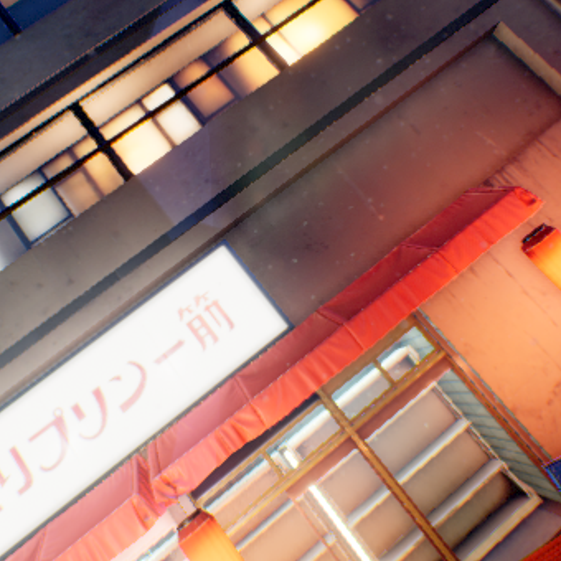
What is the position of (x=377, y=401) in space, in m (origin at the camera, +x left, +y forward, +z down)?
(-1.16, 6.74, 1.46)

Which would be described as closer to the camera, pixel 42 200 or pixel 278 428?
pixel 278 428

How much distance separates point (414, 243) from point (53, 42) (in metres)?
5.98

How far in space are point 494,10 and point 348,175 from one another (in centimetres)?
331

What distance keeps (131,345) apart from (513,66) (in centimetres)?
678

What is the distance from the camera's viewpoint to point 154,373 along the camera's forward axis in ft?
22.2

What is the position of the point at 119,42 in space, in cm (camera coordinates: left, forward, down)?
(241, 746, -357)

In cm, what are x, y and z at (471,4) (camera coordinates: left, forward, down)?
(-279, 769, -411)

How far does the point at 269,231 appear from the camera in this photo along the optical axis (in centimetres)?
724

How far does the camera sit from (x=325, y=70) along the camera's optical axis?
743 centimetres

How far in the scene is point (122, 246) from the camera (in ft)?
22.5

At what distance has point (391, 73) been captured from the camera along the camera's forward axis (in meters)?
7.44

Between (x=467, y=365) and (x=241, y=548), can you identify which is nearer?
(x=467, y=365)

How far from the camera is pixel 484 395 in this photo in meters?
6.72

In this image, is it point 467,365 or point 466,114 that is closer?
point 467,365

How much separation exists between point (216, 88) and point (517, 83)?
4.57m

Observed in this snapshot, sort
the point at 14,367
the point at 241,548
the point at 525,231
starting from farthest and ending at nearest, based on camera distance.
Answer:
the point at 241,548 → the point at 525,231 → the point at 14,367

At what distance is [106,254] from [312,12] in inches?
216

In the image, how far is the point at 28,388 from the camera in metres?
6.70

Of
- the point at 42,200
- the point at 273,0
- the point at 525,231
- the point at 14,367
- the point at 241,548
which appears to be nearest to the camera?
the point at 14,367

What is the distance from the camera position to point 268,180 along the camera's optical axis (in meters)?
7.08

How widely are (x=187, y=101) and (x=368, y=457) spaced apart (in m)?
5.97

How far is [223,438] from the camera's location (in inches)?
216
